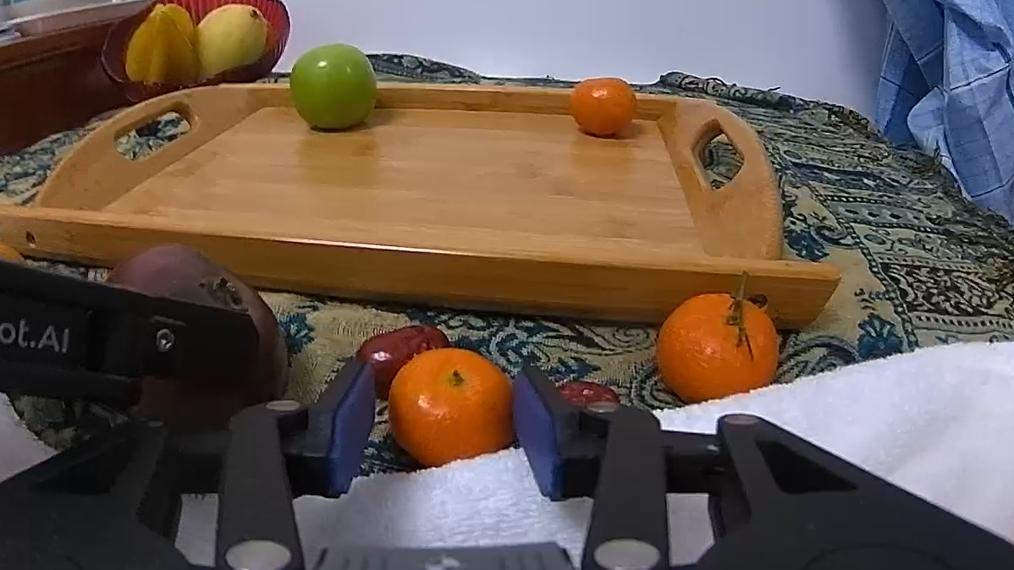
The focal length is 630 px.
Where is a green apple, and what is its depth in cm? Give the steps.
Position in the image: (333, 84)
Endpoints: (289, 87), (376, 87)
Apparent span = 376 − 289 = 87 px
Physical span ≈ 5.8 cm
Distance from the camera = focal length × physical span ÷ apparent span = 630 × 5.8 ÷ 87 = 42.0 cm
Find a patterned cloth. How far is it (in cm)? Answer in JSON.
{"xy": [929, 267], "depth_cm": 24.8}
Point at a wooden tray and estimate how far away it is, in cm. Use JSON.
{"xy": [464, 194], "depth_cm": 31.2}
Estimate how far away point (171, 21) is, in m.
0.557
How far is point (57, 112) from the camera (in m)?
0.615
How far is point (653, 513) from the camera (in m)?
0.066
